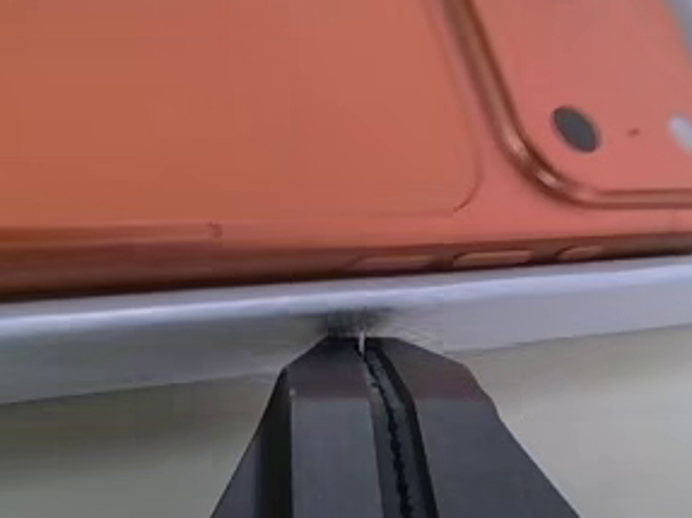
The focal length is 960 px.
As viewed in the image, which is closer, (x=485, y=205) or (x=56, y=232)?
(x=56, y=232)

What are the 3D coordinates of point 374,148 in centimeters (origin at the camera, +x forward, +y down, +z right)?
(10.6, -1.2, 0.3)

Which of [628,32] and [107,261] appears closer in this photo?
[107,261]

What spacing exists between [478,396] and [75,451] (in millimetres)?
42

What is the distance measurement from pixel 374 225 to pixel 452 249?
0.011 meters

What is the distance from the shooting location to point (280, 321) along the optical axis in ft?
0.317

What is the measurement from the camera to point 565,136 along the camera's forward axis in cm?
12.1

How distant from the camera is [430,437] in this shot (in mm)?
74

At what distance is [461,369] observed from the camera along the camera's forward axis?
0.088m

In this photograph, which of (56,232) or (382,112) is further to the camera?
(382,112)

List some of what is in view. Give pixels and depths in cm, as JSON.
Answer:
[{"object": "white wall", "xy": [121, 345], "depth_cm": 9.0}]

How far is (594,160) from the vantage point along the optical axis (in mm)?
121

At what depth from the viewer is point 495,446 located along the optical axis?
0.074 m

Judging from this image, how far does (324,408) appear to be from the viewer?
3.04 inches

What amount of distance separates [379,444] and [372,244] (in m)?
0.029

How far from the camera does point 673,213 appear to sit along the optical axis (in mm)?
126

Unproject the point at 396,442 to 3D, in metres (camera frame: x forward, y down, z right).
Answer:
(0.075, 0.015, 0.004)
